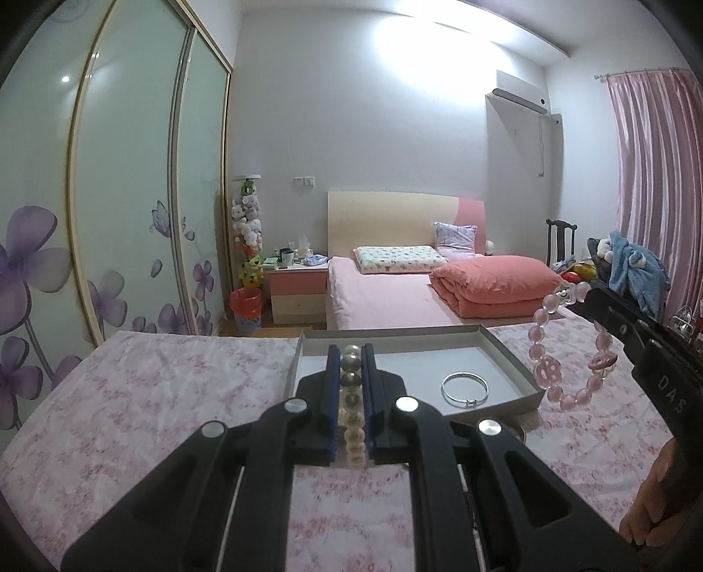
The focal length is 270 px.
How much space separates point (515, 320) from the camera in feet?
3.98

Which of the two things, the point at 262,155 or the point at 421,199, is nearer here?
the point at 262,155

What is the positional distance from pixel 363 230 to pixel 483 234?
1.15m

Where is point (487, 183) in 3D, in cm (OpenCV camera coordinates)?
(134.0, -101.4, 226.2)

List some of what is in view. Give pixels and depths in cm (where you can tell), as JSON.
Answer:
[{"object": "floral pink bedspread", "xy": [153, 387], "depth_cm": 30.4}, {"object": "pearl strand", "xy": [352, 396]}, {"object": "pink bead bracelet", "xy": [567, 352]}, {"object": "silver bangle", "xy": [465, 388]}, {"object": "grey tray", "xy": [511, 356], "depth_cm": 35.9}]

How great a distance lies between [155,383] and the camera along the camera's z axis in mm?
315

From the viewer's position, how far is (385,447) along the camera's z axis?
0.06 meters

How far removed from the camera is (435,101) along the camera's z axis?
198.4cm

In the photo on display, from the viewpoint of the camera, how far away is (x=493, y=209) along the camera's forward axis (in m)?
2.34

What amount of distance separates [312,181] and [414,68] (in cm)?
149.5

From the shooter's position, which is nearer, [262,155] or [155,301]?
[155,301]

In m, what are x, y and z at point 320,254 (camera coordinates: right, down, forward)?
(-0.261, -0.282, 2.296)

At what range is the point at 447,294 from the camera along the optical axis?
144.5cm

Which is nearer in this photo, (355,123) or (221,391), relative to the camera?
(221,391)

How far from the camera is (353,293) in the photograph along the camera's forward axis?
155.0 cm

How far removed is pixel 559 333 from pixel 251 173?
229.2cm

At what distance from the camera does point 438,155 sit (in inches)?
84.53

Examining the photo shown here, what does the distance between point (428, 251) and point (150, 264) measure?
1.93 metres
